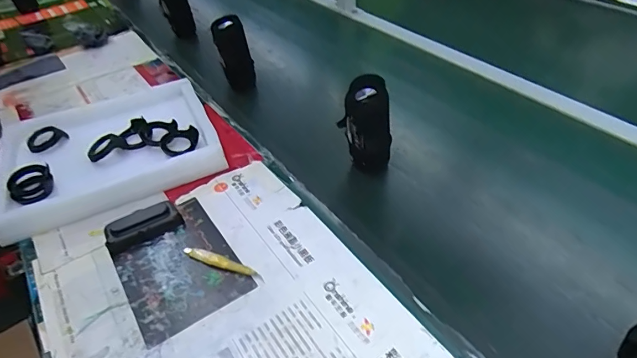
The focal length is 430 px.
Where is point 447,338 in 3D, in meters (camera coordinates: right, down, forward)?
(0.144, 0.178, 0.486)

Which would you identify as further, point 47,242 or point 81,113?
point 81,113

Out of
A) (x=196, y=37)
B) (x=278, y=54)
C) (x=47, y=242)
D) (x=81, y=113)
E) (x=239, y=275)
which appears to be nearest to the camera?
(x=239, y=275)

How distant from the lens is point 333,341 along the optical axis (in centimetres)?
49.5

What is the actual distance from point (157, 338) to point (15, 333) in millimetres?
726

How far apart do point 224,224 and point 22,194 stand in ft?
1.10

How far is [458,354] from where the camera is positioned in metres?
0.47

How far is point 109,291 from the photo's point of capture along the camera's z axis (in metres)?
0.57

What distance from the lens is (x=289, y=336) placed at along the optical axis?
0.51 m

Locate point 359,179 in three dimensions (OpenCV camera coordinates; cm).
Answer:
(6.7, 0.1, 72.1)

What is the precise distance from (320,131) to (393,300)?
538 millimetres

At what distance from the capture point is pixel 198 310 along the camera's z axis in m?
0.55

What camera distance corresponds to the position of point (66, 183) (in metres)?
0.85

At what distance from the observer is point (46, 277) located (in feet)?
1.98

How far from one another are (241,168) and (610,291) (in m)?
0.56

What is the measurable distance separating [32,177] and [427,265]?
2.098 ft

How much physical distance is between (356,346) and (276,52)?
0.82m

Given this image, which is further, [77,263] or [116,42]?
[116,42]

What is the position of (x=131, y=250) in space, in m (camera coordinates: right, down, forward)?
(-0.268, 0.103, 0.624)

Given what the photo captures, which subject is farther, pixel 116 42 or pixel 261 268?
pixel 116 42

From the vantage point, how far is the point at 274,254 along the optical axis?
0.59 meters

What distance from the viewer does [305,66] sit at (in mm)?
1244

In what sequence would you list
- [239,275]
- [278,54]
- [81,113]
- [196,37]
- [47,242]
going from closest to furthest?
[239,275], [47,242], [81,113], [278,54], [196,37]
